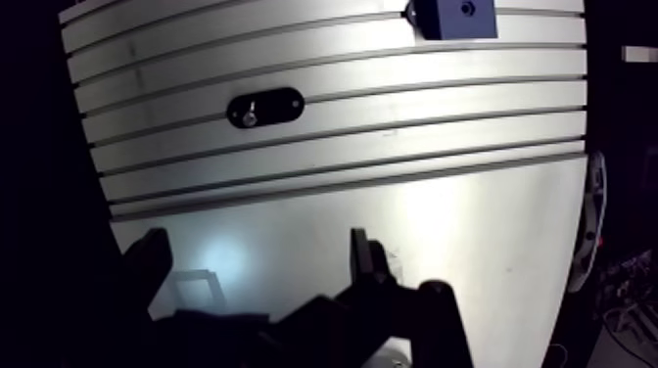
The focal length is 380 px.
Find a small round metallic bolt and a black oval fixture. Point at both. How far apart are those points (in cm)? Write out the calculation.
Small round metallic bolt: at (250, 119), depth ≈ 44.5 cm
Black oval fixture: at (268, 108), depth ≈ 47.4 cm
Offset in the image plane ≈ 2.8 cm
Depth offset = 47.4 − 44.5 = 2.9 cm
Distance = √(offset in the image plane² + depth offset²) = √(2.8² + 2.9²) = 4.0 cm
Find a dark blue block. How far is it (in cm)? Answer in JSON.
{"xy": [450, 20], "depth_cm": 38.1}
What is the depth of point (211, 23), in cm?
44.4
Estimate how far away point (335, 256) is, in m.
0.57
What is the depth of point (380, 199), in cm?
53.4
